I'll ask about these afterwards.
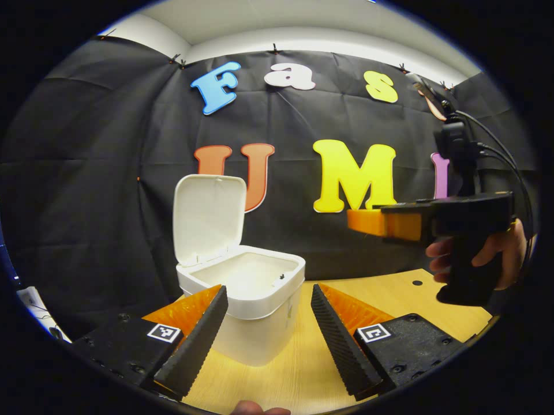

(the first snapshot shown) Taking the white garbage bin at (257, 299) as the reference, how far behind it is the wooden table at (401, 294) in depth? 30.9 centimeters
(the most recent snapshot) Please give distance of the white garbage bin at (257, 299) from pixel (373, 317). 16.0 centimeters
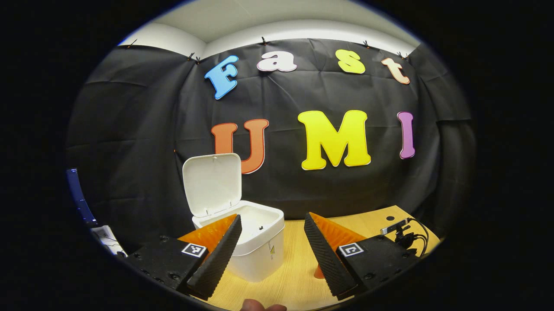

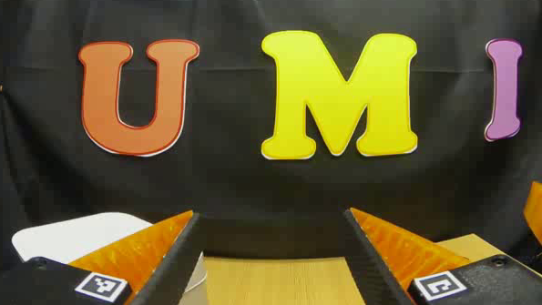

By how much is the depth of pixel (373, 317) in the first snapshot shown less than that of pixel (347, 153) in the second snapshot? 48.4 centimeters
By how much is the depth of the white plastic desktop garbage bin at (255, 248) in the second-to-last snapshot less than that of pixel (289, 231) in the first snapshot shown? 42.1 centimeters
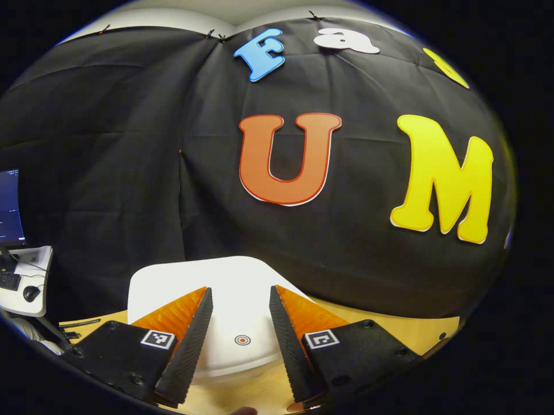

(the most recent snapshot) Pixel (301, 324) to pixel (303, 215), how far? 38.9 centimeters
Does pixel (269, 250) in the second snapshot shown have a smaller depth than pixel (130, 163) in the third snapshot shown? Yes
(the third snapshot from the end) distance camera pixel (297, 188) 61.7 centimeters
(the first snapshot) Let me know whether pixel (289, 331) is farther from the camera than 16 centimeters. Yes
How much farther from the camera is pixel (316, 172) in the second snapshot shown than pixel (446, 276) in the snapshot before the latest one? 51.5 centimeters
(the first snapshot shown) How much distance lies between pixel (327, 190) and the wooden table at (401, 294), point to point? 54.8 centimeters
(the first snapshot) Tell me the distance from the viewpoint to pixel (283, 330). 29.3 centimeters
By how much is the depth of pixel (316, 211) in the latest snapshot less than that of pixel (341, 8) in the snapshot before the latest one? 9.1 centimeters
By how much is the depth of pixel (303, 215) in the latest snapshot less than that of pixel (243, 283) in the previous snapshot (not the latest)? 15.9 centimeters
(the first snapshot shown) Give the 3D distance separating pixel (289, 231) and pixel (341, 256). 24.0 centimeters
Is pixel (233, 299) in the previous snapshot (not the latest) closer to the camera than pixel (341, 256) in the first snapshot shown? Yes
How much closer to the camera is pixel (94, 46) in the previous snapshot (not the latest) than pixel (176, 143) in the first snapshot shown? 8.7 centimeters
